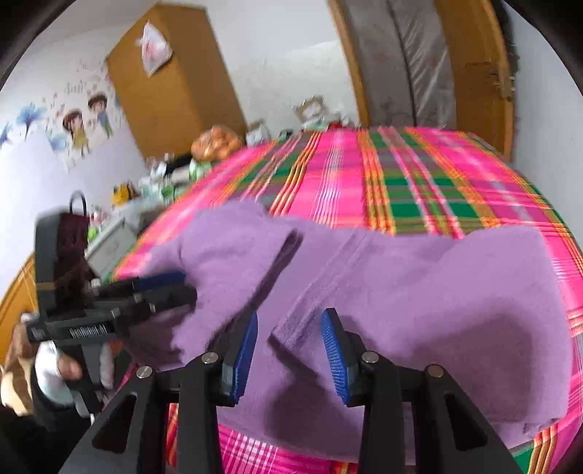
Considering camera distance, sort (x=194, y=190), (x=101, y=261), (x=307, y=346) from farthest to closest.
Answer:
(x=101, y=261) → (x=194, y=190) → (x=307, y=346)

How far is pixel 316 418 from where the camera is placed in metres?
0.100

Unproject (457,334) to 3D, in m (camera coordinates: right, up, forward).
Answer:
(0.097, -0.045, 0.096)

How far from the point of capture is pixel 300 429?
97 mm

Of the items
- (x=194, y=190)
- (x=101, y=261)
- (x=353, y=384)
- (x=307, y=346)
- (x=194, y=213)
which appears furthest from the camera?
(x=101, y=261)

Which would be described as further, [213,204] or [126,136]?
[126,136]

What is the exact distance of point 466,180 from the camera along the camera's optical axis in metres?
0.245

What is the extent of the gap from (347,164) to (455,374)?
1.175ft

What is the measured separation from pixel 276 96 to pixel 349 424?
75.76 inches

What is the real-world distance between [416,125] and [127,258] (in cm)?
206.8

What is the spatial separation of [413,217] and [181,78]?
159.5 cm

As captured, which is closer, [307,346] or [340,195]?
[307,346]

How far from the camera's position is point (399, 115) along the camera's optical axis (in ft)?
4.666

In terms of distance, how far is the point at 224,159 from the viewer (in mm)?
1145

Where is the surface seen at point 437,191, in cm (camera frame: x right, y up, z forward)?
(19.6, 8.5, 24.0)

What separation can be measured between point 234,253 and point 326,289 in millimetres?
99

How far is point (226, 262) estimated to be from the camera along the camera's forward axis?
0.696 feet

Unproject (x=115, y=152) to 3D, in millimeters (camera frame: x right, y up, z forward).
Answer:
(-1504, 897, 1335)

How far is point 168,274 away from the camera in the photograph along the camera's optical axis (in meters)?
0.222

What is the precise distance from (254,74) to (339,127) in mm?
857

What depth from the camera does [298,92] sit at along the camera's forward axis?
1.373m

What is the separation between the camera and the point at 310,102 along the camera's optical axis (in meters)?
1.333

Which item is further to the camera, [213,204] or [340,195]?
[213,204]
